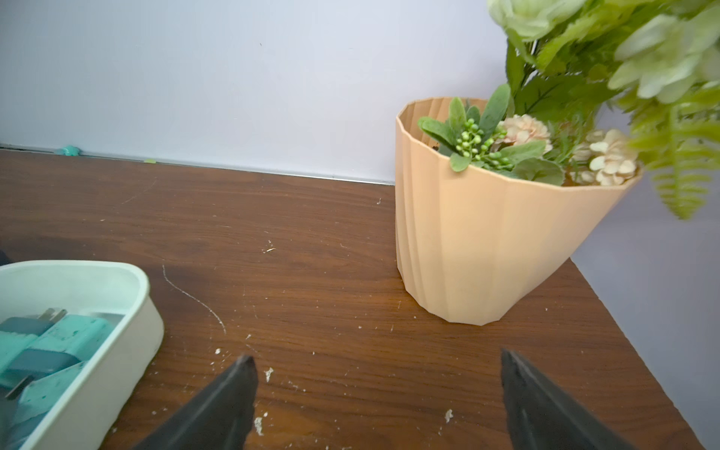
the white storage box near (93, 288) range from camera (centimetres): 25.0
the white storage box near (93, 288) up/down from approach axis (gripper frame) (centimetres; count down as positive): 7.5
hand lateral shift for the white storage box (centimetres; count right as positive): -27.6
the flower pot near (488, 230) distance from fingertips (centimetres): 13.4
